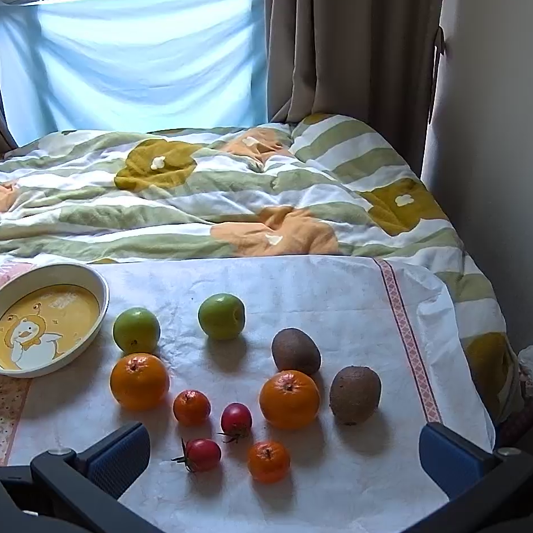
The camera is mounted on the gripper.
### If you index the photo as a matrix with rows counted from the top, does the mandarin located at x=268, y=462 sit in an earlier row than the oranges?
no

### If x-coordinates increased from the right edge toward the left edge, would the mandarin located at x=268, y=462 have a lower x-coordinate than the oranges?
yes

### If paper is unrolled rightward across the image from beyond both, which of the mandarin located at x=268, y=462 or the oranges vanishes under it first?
the oranges

